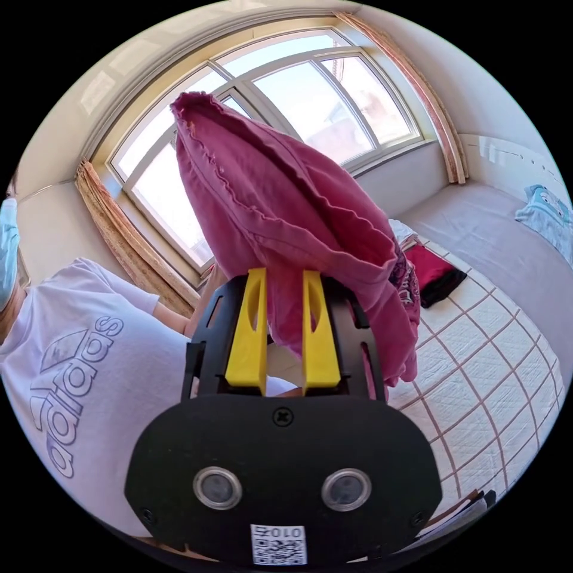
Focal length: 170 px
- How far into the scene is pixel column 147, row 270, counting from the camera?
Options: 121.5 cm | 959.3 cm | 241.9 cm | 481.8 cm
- 121.5 cm
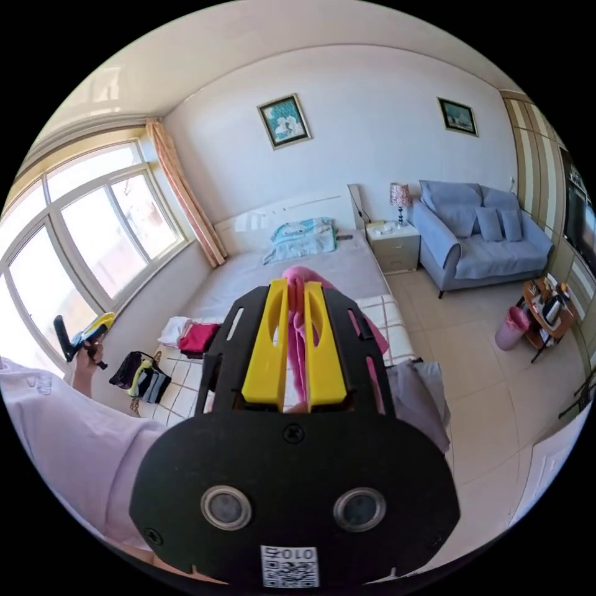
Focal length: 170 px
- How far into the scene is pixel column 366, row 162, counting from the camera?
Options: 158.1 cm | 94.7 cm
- 158.1 cm
